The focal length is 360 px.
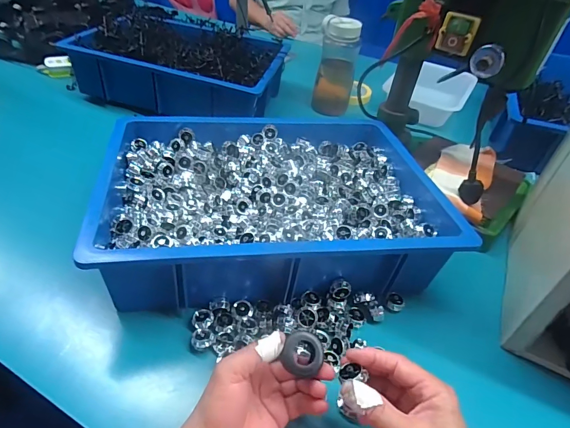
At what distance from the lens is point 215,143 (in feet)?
2.043

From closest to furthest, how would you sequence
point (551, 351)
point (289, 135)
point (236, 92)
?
point (551, 351) < point (289, 135) < point (236, 92)

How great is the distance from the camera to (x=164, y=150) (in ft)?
1.788

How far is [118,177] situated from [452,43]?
1.745ft

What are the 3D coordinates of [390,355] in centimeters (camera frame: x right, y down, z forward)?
(8.9, 12.0, 31.5)

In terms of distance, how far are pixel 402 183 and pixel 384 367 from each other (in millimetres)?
331

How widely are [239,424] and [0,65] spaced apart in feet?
3.548

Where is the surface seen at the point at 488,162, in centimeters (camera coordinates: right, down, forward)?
(36.3, -9.3, 68.0)

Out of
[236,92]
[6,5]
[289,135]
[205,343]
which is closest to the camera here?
[205,343]

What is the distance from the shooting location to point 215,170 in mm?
566

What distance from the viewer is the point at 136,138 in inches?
22.32

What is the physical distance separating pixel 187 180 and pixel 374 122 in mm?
343

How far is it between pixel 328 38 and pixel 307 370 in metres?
0.738

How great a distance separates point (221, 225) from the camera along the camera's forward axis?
1.701ft

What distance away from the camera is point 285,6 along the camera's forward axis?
1.573m

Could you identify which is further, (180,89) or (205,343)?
(180,89)

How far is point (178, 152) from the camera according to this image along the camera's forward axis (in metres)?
0.553

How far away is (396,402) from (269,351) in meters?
0.125

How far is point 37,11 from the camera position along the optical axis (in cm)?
104.2

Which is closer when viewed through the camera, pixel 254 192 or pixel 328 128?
pixel 254 192

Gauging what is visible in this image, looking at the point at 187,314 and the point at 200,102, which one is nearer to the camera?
the point at 187,314

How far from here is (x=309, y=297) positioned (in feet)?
1.460

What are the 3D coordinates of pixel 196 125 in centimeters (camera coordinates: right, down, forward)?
(-14.8, -14.7, 59.7)
